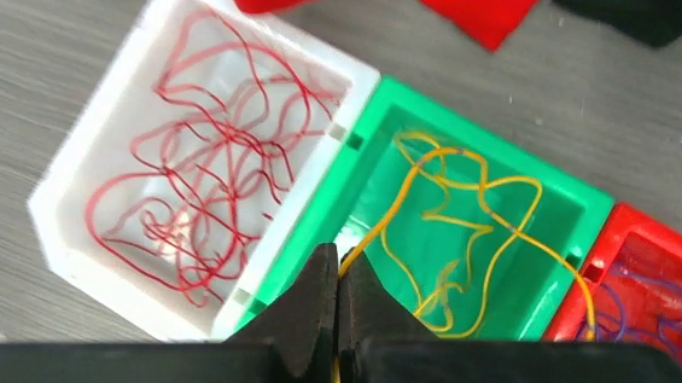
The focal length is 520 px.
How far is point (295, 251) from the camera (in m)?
0.24
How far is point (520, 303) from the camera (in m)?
0.24
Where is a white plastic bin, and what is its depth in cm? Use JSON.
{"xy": [167, 204], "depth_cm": 32.3}
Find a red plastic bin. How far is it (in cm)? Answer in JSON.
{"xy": [642, 253], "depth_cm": 25.6}
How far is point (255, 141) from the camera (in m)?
0.32
